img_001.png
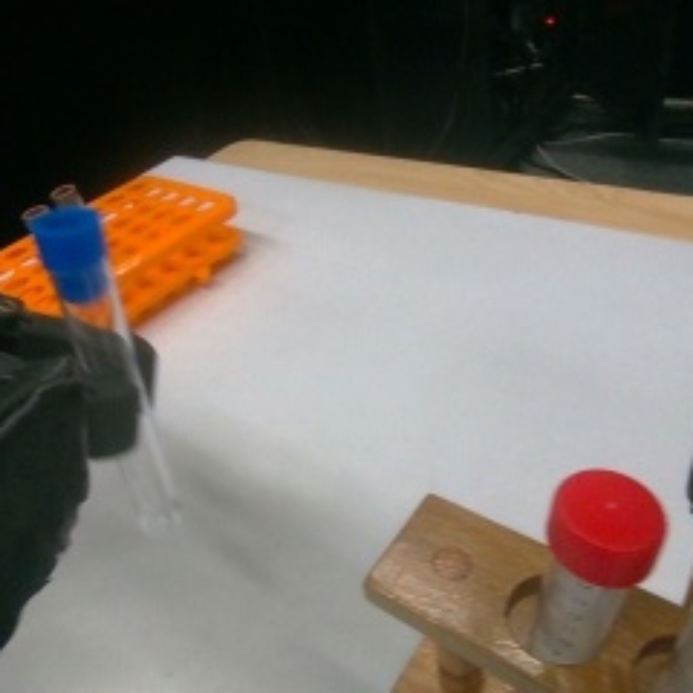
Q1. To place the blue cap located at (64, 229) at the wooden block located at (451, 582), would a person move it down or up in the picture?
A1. Down

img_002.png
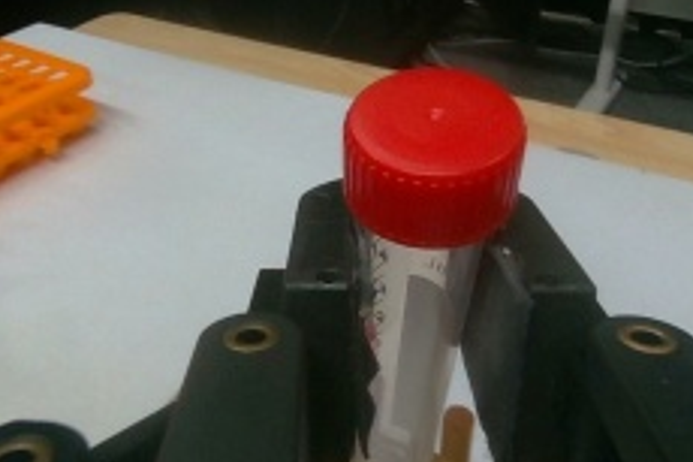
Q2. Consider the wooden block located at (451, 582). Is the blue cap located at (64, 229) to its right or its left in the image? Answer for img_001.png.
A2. Left

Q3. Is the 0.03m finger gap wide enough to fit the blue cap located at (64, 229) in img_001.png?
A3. Yep

